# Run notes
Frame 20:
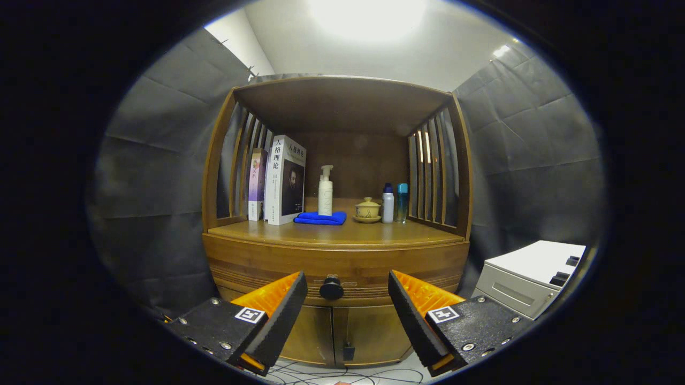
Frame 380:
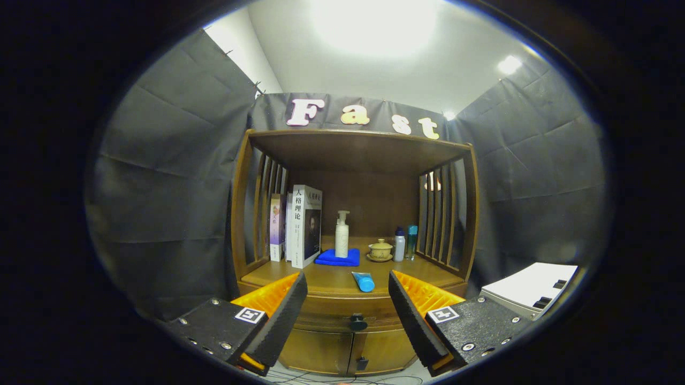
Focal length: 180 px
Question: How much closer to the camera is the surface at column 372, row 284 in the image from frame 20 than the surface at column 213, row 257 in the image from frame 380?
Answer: 44.1 cm

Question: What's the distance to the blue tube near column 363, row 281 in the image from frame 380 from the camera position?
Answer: roughly 31.9 cm

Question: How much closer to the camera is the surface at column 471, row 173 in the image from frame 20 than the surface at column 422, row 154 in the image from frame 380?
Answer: 13.7 cm

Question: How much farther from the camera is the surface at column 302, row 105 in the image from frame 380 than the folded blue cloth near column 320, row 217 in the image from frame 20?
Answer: 108.2 cm

